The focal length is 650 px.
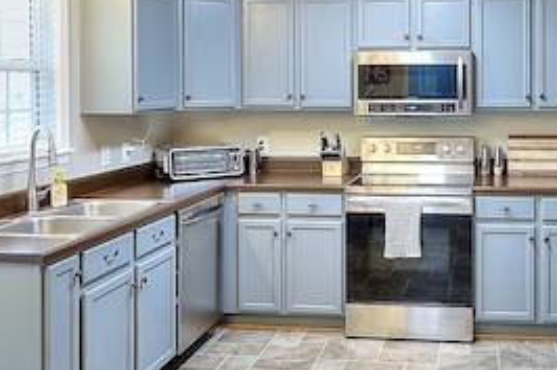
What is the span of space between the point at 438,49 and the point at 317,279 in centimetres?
166

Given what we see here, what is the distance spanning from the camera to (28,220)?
11.1 ft

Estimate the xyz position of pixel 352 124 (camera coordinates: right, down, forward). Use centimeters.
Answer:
(55, -44, 465)

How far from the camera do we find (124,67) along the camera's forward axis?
3865 mm

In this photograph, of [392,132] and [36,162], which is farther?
[392,132]

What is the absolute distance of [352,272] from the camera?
407cm

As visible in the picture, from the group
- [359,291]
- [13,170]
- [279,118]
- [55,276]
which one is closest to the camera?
[55,276]

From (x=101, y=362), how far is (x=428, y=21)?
2688mm

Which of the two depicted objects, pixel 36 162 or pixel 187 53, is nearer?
pixel 36 162

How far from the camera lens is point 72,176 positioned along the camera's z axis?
3.88 metres

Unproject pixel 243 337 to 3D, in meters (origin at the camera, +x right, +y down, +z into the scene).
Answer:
(-0.17, 0.91, 4.26)

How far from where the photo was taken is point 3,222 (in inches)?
130

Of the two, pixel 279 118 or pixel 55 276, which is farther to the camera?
pixel 279 118

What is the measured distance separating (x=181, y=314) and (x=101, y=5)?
177 centimetres

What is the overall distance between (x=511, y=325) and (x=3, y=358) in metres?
2.65

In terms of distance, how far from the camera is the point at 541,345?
377 centimetres

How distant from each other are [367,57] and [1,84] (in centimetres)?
208

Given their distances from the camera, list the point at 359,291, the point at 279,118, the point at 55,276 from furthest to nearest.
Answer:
the point at 279,118
the point at 359,291
the point at 55,276

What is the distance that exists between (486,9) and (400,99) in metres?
0.82

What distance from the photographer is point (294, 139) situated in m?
4.83

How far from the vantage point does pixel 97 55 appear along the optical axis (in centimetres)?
390

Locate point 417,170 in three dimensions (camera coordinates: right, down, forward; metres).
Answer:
(0.95, -0.10, 4.35)

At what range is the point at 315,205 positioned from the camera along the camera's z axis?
13.5 feet
